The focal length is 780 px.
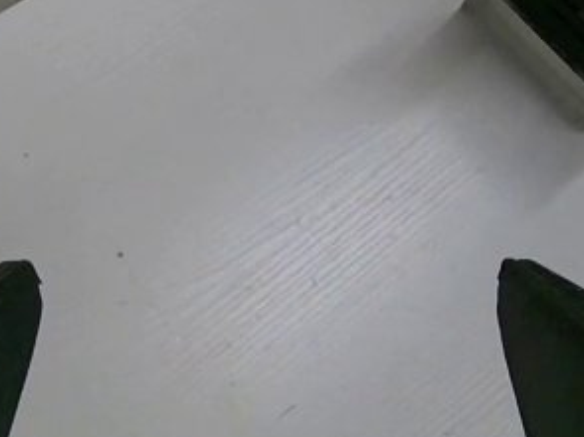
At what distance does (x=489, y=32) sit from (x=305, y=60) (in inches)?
4.58

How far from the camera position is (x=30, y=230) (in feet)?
1.31

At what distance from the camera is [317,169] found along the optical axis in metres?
0.43

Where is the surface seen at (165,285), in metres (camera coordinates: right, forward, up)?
(-0.065, 0.400, -0.034)

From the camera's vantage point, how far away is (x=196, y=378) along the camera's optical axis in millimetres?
388

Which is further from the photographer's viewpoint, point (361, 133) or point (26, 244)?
point (361, 133)

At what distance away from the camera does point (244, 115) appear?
43.3cm

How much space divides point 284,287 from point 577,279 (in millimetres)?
163

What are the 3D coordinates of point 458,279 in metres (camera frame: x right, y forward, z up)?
(0.090, 0.420, -0.033)

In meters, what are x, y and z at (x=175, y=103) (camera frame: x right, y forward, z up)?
(-0.065, 0.430, 0.064)

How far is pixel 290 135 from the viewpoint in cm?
43.2

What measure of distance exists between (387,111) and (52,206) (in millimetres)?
192

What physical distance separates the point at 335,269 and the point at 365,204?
0.134 ft

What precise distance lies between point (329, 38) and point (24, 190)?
19.3 cm

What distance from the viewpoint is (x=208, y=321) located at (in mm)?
397

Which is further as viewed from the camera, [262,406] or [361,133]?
[361,133]

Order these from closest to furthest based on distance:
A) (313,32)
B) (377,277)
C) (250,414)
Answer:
(250,414) → (377,277) → (313,32)

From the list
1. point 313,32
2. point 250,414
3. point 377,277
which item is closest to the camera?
point 250,414

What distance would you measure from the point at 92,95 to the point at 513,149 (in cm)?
24.1

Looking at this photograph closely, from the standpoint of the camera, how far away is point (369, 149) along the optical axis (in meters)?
0.44

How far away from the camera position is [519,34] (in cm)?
45.6

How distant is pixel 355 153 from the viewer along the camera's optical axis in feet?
1.43

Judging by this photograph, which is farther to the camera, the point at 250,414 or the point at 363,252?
the point at 363,252
